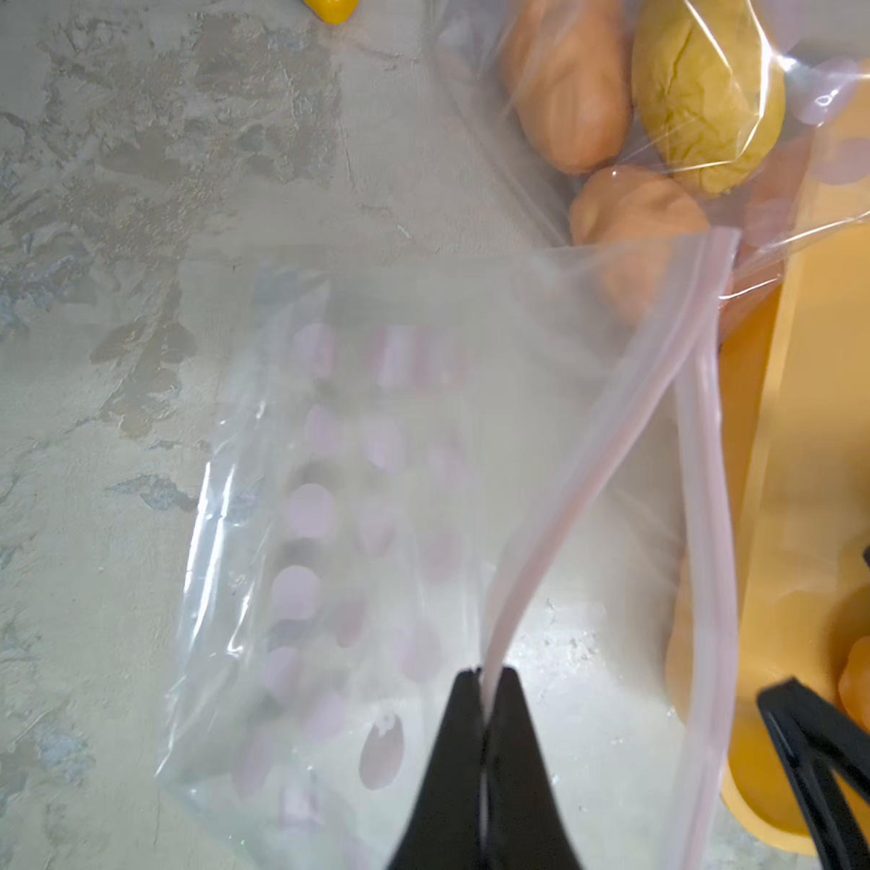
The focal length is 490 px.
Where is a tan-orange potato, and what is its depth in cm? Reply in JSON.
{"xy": [564, 74], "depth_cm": 22.6}
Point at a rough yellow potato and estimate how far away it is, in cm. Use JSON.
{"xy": [709, 98], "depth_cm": 20.6}
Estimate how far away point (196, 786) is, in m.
0.245
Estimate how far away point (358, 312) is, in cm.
26.1
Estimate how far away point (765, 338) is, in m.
0.230
